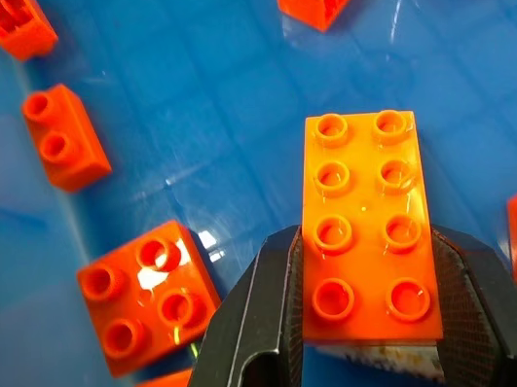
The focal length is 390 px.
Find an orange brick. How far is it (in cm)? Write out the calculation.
Location: (369, 272)
Edges: (302, 229), (429, 226)
Apparent size = √((429 − 302)² + (229 − 226)²) = 127 px
Real size ≈ 3.0 cm
Depth = focal length × real size / apparent size = 390 × 3.0 / 127 = 9.2 cm
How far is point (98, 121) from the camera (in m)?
0.134
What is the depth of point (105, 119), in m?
0.135
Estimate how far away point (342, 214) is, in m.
0.095
